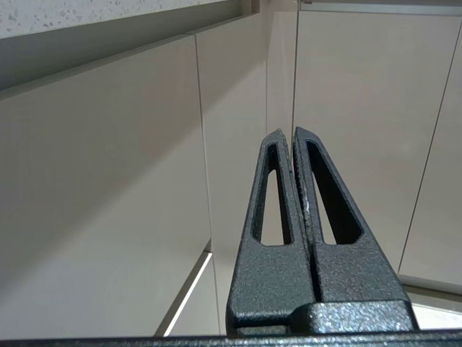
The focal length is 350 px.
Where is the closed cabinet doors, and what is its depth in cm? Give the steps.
Pixel: (370, 138)
Endpoints: (293, 112), (431, 144)
Size in the image = sqrt((431 - 293)^2 + (144 - 112)^2) = 142 px
Physical size: about 31.7 cm
Distance from the camera = focal length * physical size / size in the image = 350 * 31.7 / 142 = 78.1 cm
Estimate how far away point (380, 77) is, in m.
0.739
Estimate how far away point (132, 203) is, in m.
0.339
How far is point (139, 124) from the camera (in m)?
0.332
